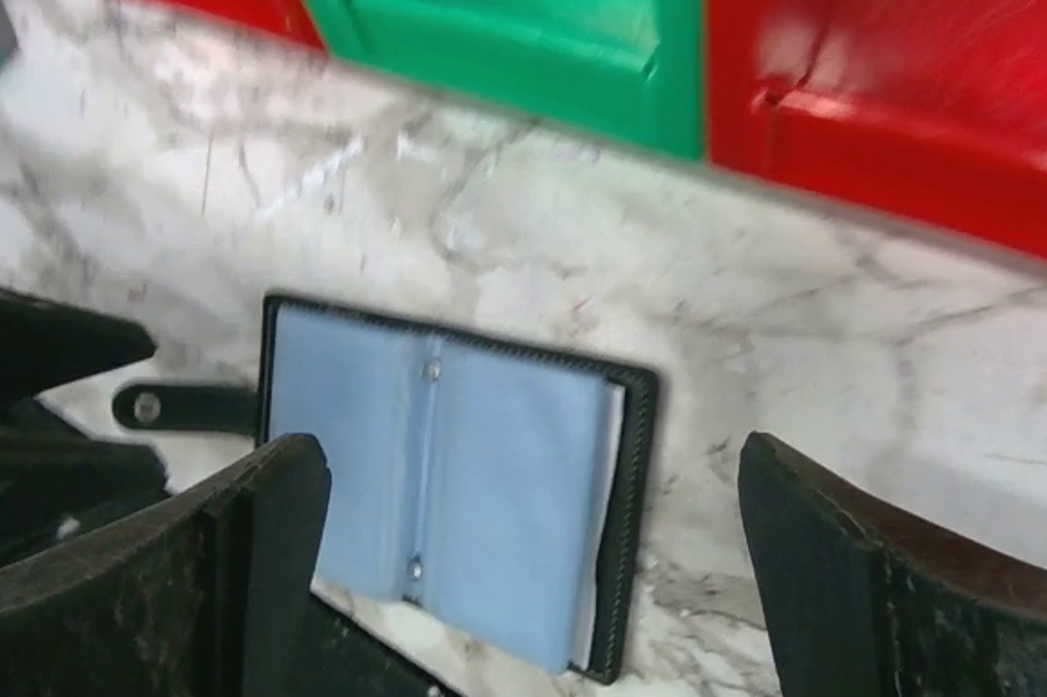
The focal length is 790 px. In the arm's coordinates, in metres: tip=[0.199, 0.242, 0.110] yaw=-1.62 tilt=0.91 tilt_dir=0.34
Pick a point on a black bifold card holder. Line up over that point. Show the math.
Black bifold card holder: pixel (486, 433)
Where the gripper would land: (679, 400)
Error right in the picture ≈ -0.063 m
Error up in the picture ≈ -0.013 m
Picture right, in the arm's axes = (cos(yaw), sin(yaw)) = (cos(-1.62), sin(-1.62)) = (-0.049, -0.999)
Picture up, in the arm's axes = (-sin(yaw), cos(yaw)) = (0.999, -0.049)
Move = error right × picture right + error up × picture up = -0.063 × (-0.049, -0.999) + (-0.013) × (0.999, -0.049) = (-0.010, 0.064) m
New position = tip + move = (0.199, 0.242) + (-0.010, 0.064) = (0.189, 0.306) m
Distance to move = √((-0.010)² + 0.064²) = 0.065 m
Lined up already (within 0.02 m)? 0.065 ≥ 0.02, so no
